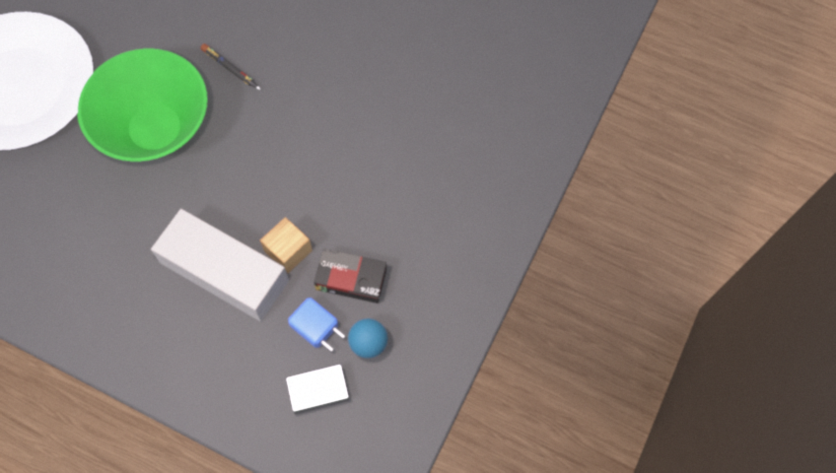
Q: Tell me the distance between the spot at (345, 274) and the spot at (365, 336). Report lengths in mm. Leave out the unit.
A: 80
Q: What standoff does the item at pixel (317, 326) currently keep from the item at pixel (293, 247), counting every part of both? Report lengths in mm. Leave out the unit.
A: 43
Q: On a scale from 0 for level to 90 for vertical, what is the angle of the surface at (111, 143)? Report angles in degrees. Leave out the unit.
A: 55
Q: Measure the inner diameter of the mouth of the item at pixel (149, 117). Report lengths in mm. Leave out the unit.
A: 138
